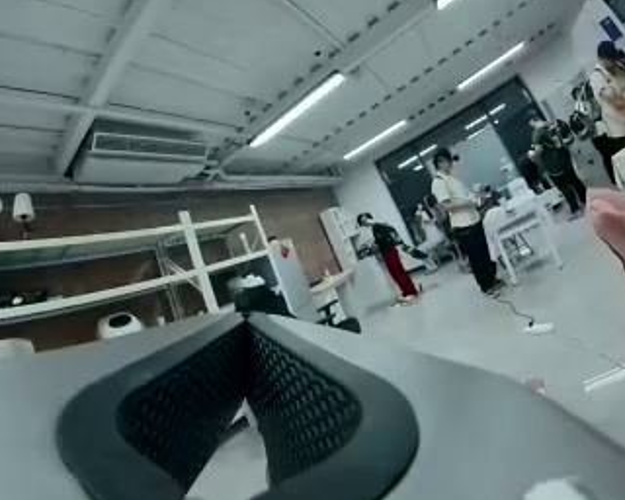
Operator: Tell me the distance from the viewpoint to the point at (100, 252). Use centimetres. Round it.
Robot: 223 cm
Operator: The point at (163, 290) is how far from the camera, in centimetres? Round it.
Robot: 279 cm
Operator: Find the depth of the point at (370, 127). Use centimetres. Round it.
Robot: 488 cm
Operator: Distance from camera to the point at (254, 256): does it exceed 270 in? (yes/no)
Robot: No
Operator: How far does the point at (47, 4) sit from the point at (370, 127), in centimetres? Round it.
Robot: 484 cm
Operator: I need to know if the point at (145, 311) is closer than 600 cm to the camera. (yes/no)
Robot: Yes
